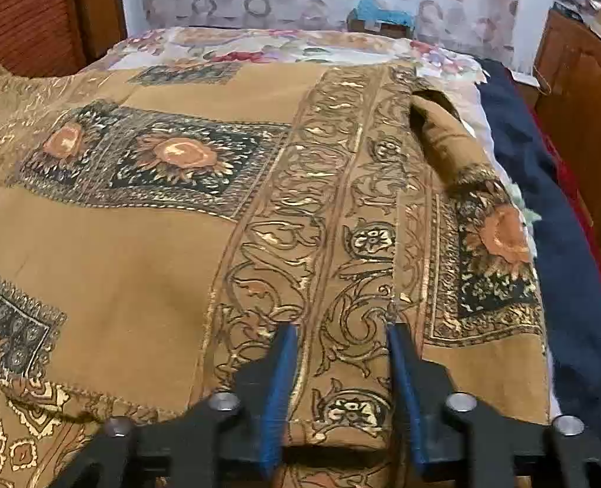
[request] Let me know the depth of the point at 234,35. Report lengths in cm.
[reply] 121.3 centimetres
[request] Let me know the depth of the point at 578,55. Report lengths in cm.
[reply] 109.5 centimetres
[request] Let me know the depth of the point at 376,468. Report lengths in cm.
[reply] 9.0 centimetres
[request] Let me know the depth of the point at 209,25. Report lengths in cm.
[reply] 183.3 centimetres
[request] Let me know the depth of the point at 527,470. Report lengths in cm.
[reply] 5.5 centimetres
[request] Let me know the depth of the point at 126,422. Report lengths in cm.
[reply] 6.9 centimetres
